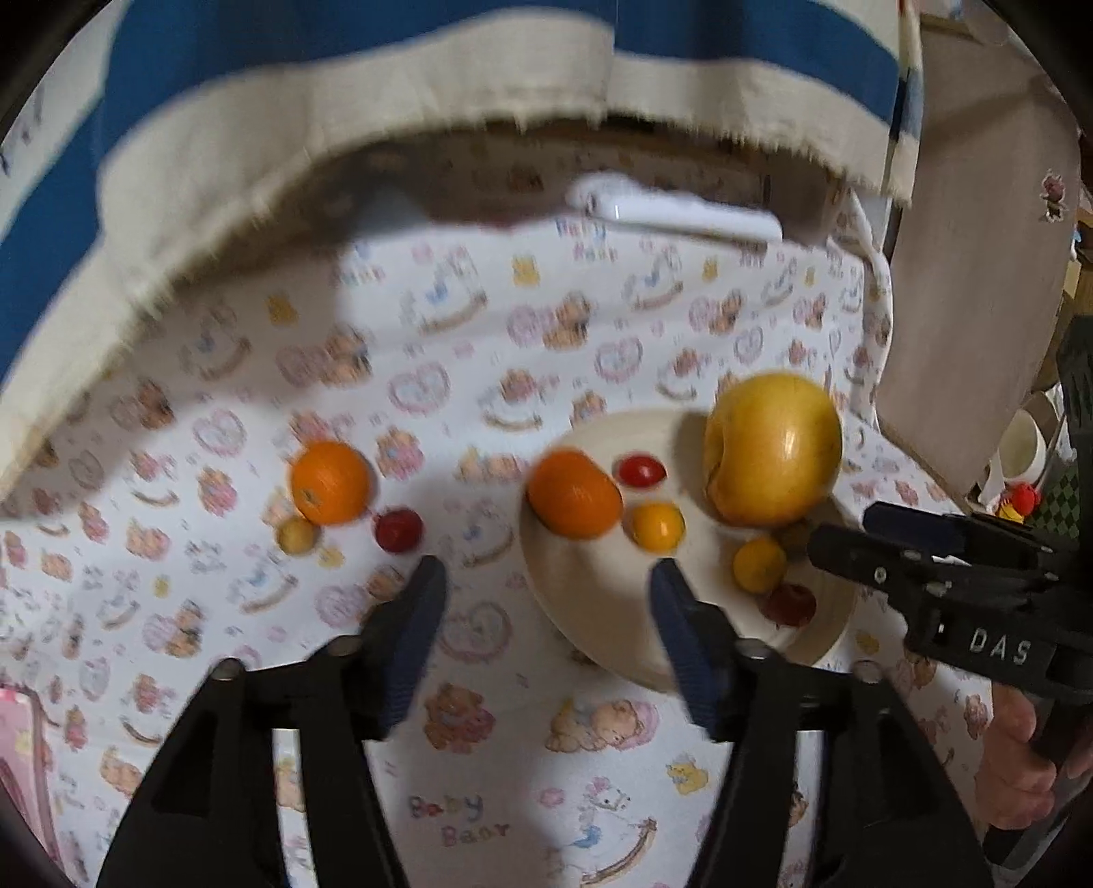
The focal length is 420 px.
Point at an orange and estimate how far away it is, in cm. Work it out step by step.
Pixel: (574, 497)
Endpoints: (538, 462), (606, 531)
Span in pixels = √((606 − 538)² + (531 − 462)²) = 97 px
Physical span ≈ 4.8 cm
Depth = focal length × physical span / span in pixels = 420 × 4.8 / 97 = 20.8 cm
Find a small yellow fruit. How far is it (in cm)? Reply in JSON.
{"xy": [760, 562], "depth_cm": 18.3}
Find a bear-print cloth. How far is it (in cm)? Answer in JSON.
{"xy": [430, 352], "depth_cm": 22.6}
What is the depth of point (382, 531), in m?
0.205
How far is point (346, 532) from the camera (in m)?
0.225
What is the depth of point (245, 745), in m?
0.044
